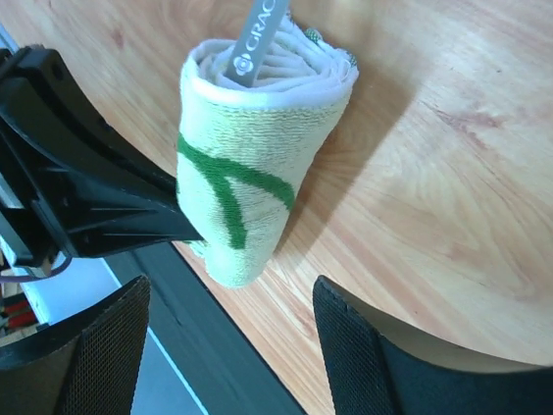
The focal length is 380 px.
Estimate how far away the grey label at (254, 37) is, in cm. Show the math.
True span: about 1.1 cm
Opposite edges: (241, 32), (269, 44)
Apparent span = sqrt((269 - 241)^2 + (44 - 32)^2) = 30 px
Depth = focal length * true span / apparent span = 380 * 1.1 / 30 = 13.9 cm
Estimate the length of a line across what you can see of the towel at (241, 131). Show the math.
True span: about 10.3 cm
Opposite edges: (194, 226), (295, 25)
Apparent span = sqrt((295 - 194)^2 + (226 - 25)^2) = 225 px
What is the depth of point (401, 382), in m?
0.072
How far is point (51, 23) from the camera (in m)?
0.373
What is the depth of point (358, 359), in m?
0.098
